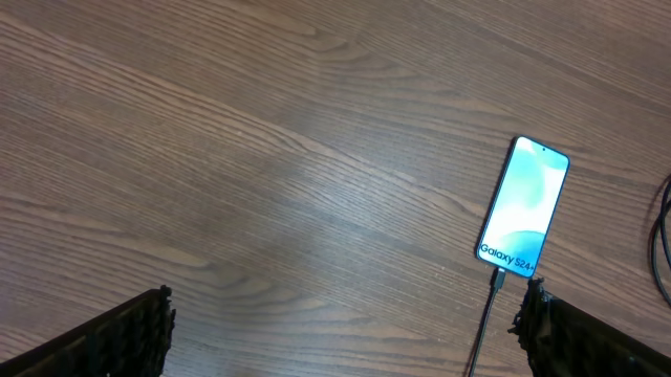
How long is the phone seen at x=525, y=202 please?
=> about 155mm
